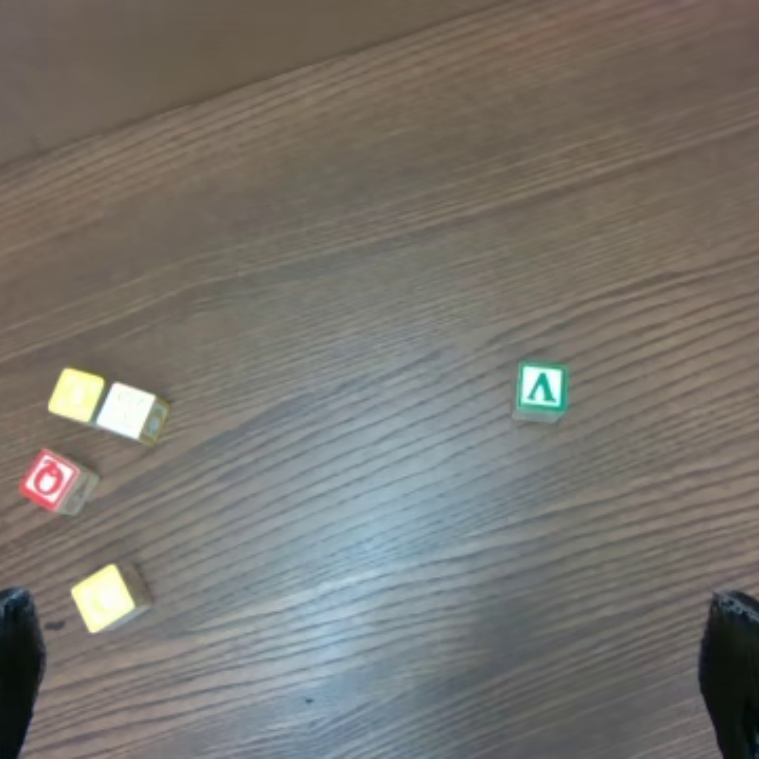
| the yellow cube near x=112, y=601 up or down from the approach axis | down |
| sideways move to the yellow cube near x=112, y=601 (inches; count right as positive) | -5.9 |
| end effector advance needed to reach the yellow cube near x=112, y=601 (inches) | 9.3 |
